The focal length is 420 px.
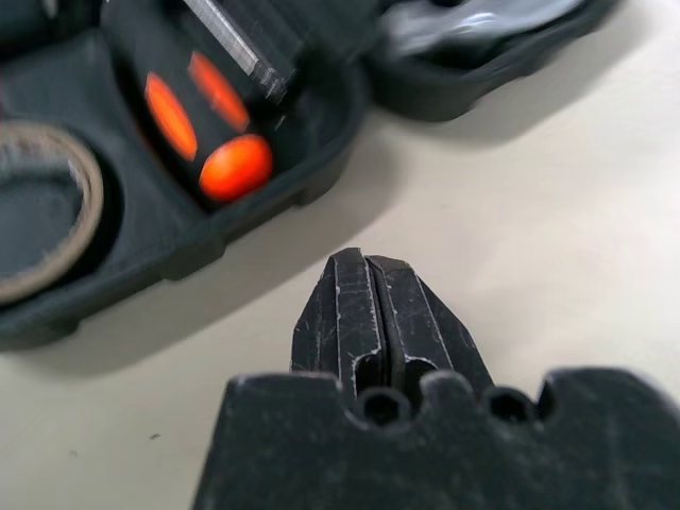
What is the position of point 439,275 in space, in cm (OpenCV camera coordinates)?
(3.1, 0.6, 12.6)

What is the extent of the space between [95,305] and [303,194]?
6.3 centimetres

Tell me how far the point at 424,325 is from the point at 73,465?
9.5 centimetres

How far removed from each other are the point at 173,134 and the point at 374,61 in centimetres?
6.8

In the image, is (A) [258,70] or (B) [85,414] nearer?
(B) [85,414]

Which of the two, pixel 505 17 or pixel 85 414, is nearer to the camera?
pixel 85 414

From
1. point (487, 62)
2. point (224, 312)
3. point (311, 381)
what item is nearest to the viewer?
point (311, 381)

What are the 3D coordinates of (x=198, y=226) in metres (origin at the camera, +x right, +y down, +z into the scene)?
(-0.035, -0.007, 0.109)

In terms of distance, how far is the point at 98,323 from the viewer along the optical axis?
118 mm

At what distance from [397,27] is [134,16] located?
3.59 inches

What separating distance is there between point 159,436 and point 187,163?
7.5 cm

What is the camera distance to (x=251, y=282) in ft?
0.411

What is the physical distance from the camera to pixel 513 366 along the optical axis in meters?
0.114

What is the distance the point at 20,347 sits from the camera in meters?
0.110

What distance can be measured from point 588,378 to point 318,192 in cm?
9.2

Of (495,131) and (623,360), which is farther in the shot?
(495,131)

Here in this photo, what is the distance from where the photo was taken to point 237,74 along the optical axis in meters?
0.140

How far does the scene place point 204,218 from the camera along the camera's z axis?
0.116 m

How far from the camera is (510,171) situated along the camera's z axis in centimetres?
14.1

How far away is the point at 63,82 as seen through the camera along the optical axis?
0.435 ft

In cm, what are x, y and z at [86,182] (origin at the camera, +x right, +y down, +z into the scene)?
(-6.8, -2.0, 11.5)

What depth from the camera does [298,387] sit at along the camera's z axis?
0.198 feet

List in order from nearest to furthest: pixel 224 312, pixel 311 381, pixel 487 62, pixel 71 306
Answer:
pixel 311 381
pixel 71 306
pixel 224 312
pixel 487 62
